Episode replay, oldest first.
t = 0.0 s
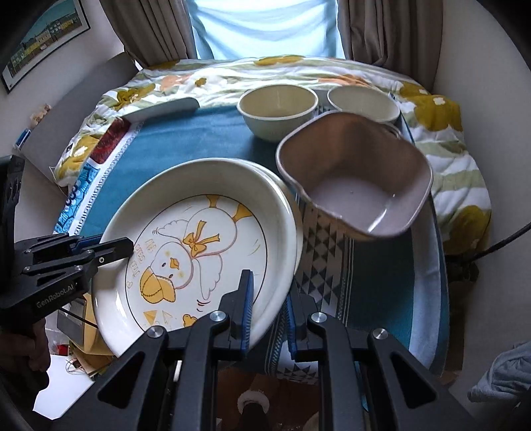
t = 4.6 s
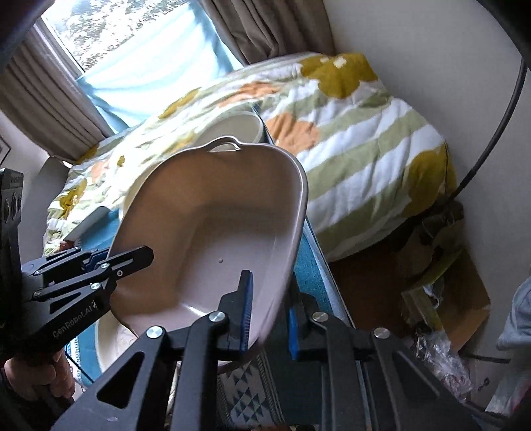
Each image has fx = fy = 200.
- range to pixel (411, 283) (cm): 62.2
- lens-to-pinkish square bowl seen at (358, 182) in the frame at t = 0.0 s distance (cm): 22.7
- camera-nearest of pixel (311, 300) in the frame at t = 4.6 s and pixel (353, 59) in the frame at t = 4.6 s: pixel (311, 300) in the frame at t = 4.6 s
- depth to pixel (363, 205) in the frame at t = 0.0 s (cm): 21.4
